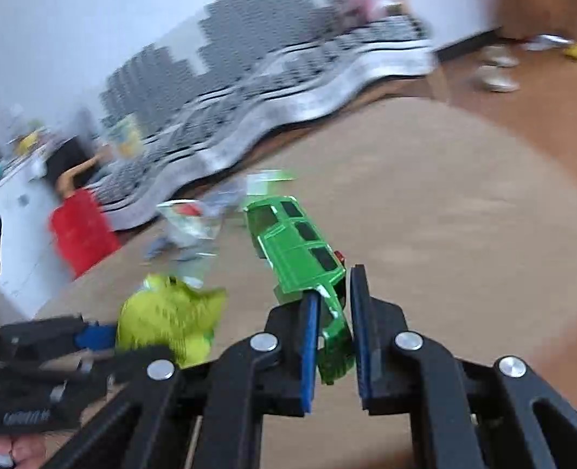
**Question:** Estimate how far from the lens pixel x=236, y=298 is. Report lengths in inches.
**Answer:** Approx. 14.5 inches.

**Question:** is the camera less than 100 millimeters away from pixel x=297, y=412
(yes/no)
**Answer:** Yes.

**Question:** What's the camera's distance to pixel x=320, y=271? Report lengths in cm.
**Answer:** Approx. 11.5 centimeters.

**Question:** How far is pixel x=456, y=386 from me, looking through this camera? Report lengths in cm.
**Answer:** Approx. 6.2 centimeters.

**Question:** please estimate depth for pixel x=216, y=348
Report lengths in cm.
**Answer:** Approx. 32.4 centimeters.

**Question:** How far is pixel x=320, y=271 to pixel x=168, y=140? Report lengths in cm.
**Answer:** Approx. 127.0 centimeters.

